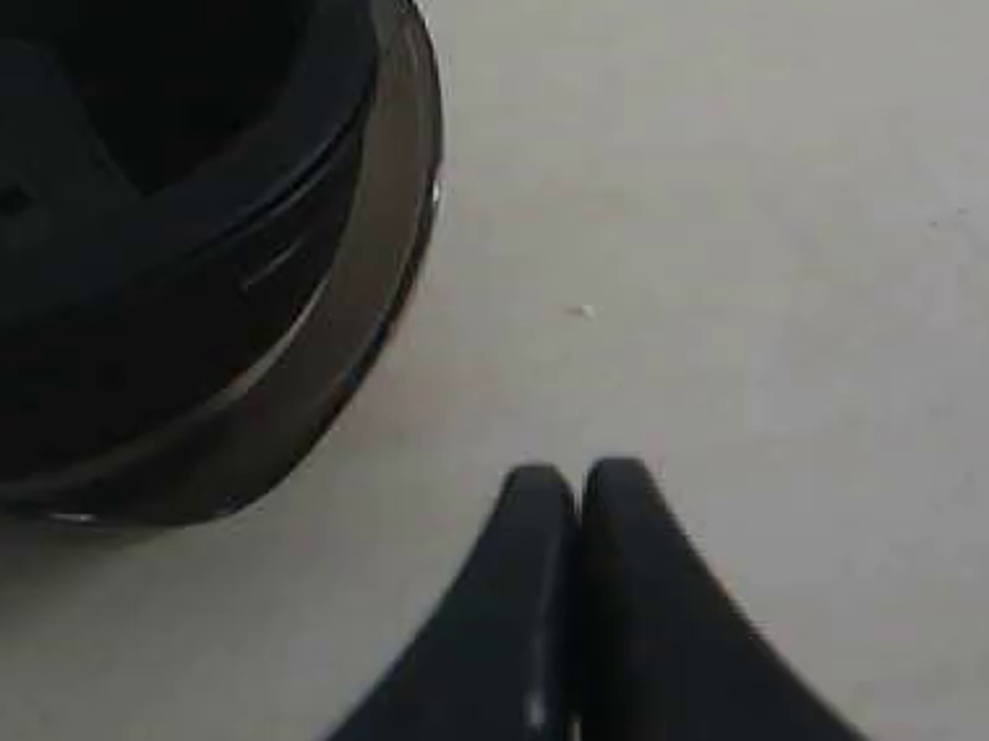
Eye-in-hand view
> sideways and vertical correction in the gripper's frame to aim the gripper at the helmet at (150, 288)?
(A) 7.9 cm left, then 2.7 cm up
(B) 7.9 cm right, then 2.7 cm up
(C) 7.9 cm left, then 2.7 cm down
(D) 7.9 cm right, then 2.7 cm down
(C)
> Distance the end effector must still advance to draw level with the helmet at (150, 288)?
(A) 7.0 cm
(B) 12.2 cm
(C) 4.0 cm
(B)
